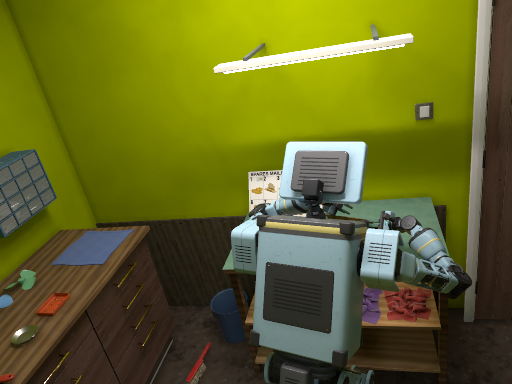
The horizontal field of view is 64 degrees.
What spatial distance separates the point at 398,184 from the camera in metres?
2.281

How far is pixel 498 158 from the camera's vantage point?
1999 mm

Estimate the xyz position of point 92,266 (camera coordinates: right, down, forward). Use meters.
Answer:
(-0.830, 0.378, 2.093)

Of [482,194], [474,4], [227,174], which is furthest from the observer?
[227,174]

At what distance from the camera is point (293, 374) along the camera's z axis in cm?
136.2

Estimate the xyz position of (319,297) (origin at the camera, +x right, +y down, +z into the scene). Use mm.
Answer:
(205, 340, 1328)

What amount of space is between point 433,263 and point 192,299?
78.00 inches

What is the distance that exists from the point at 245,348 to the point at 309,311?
141.2 cm

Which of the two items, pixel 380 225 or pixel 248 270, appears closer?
pixel 248 270

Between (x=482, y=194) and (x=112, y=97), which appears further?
(x=112, y=97)

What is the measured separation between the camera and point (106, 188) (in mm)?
2731

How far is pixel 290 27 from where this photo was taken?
202.2cm

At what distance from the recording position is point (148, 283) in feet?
7.901

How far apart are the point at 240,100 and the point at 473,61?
3.780 ft

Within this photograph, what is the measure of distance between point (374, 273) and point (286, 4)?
1363 mm

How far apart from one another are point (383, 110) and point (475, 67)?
1.471 feet

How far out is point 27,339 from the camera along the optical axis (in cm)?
167.5

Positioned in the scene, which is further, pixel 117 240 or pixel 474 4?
pixel 117 240

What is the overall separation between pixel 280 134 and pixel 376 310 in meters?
1.054

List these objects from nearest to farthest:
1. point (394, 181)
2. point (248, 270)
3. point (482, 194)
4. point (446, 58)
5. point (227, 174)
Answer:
1. point (248, 270)
2. point (446, 58)
3. point (482, 194)
4. point (394, 181)
5. point (227, 174)

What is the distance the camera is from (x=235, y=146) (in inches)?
93.94

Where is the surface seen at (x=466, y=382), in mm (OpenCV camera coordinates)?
(1084, 981, 2122)

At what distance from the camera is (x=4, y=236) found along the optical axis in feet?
6.506
